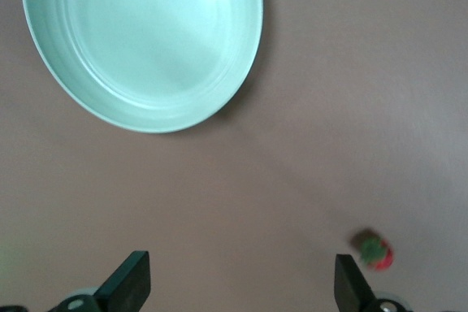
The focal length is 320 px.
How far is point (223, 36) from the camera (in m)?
0.266
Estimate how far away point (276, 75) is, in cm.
27.8
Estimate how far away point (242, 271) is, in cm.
34.9
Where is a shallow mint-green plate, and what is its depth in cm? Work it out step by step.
Position in the image: (149, 36)
Edge pixels: (36, 43), (257, 43)
Size in the image = 257 − 36 = 221 px
Physical size ≈ 18.8 cm
Depth = focal length × physical size / size in the image = 320 × 18.8 / 221 = 27.2 cm
